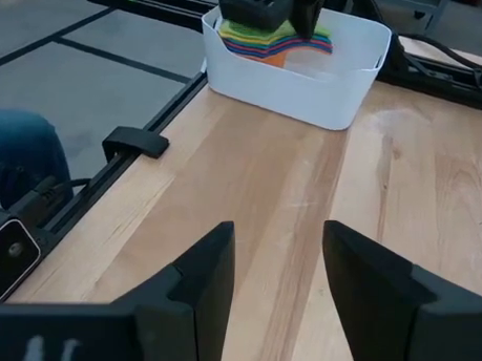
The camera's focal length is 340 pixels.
In the gripper's own frame, where vertically is the white basket at (314, 89) compared with the gripper's line of pointing? (in cm) Answer in JSON. Count down as positive.
=> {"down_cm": -1.6}
Determine if the end effector, advanced 42 cm along its pointing direction, would still be short of the white basket at (314, 89). Answer in JSON.
=> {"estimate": false}
For the next grasp on the white basket at (314, 89), shift left or shift right? Answer in JSON.
=> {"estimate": "right"}
